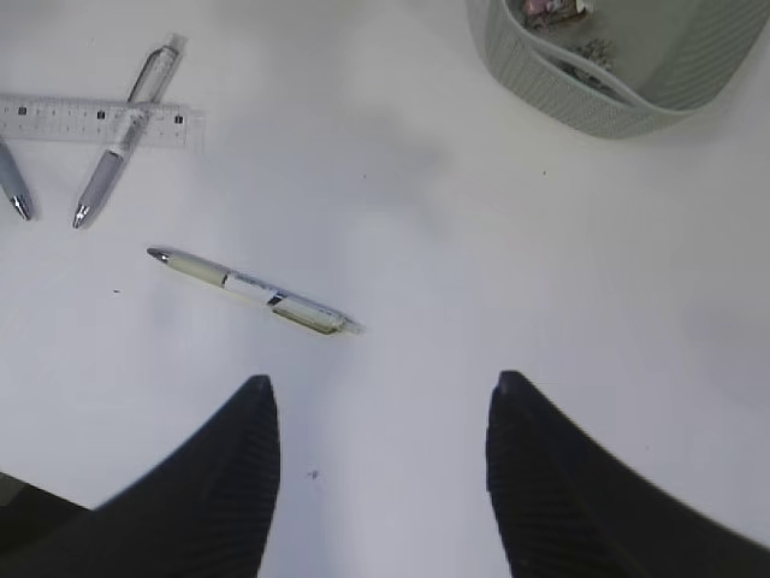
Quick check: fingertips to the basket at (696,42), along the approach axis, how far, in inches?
13 inches
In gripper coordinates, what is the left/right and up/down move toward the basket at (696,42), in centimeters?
right 23 centimeters, then up 4 centimeters
